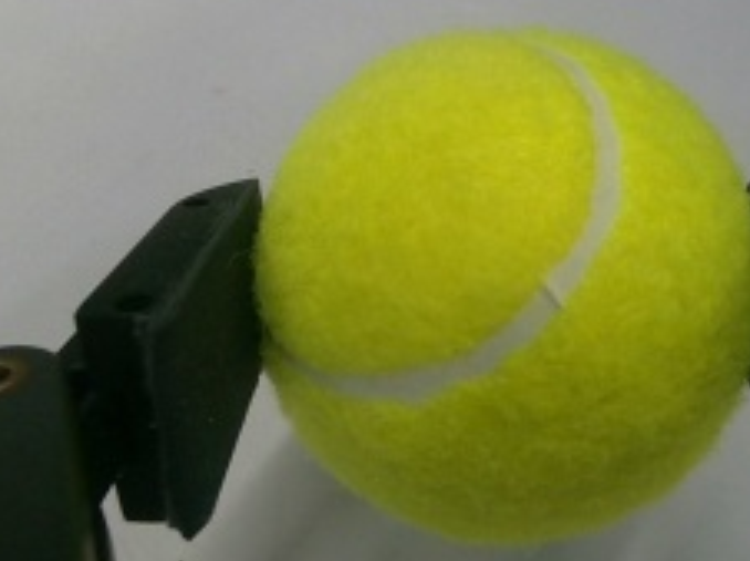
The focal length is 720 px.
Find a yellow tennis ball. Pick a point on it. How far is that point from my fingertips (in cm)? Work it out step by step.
Where the fingertips would meet: at (486, 264), depth ≈ 10.8 cm
Yellow tennis ball: at (506, 287), depth ≈ 6.1 cm
Ahead = object depth - fingertip depth = 6.1 - 10.8 = -4.7 cm
Right of the fingertips ≈ 0.0 cm
Down from the fingertips ≈ 0.4 cm
Distance = √(ahead² + right² + down²) = √((-4.7)² + 0.0² + 0.4²) = 4.7 cm
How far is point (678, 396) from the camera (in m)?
0.07
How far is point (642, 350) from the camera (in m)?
0.06
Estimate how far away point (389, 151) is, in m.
0.07
